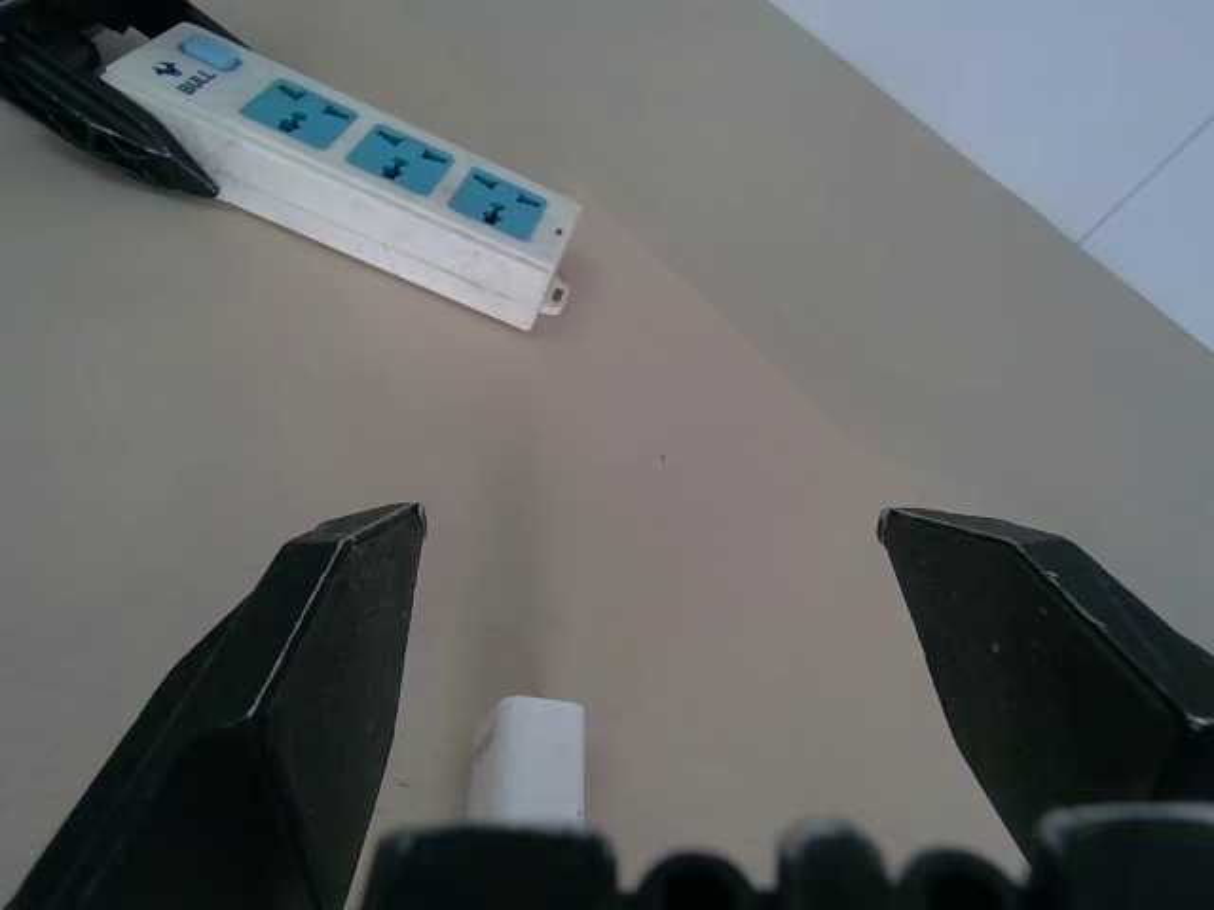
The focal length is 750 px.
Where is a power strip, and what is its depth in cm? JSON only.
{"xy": [296, 152], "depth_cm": 26.7}
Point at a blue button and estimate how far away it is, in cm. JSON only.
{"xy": [203, 48], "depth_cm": 27.9}
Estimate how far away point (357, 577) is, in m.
0.077
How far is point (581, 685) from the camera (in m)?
0.232
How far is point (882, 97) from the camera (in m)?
0.607
